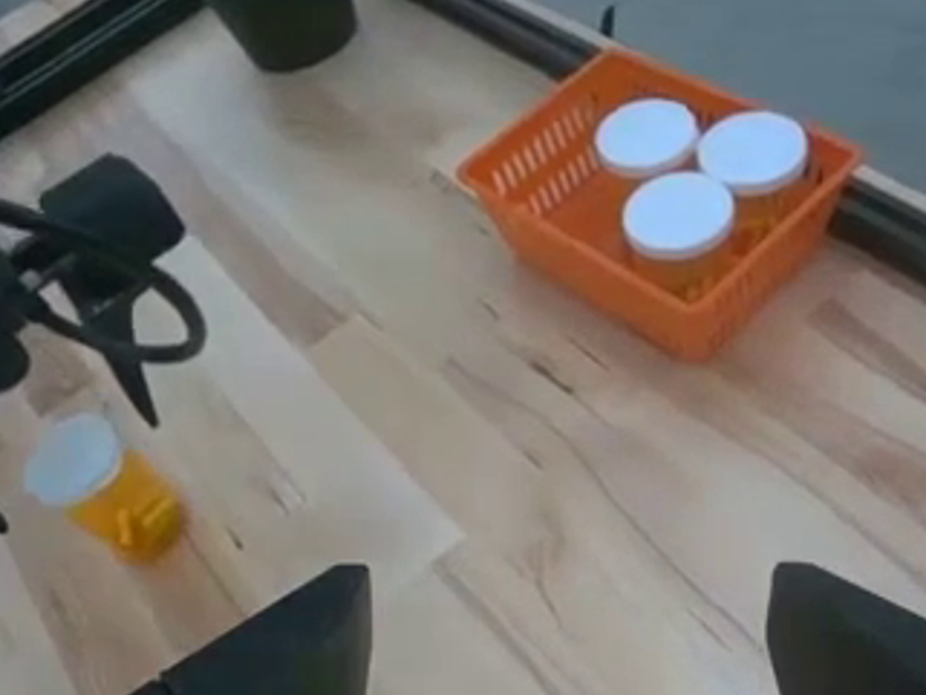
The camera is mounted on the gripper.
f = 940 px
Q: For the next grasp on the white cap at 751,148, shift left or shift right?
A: Right, that's it.
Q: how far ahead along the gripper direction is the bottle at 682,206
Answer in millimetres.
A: Something like 300 millimetres.
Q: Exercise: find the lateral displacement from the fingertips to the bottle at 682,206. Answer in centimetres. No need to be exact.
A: Estimate: 7 centimetres to the right.
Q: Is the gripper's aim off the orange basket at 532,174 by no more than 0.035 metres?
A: Yes
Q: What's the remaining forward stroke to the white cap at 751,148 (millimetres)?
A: Estimated 317 millimetres.
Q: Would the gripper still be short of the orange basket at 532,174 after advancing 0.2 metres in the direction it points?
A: Yes
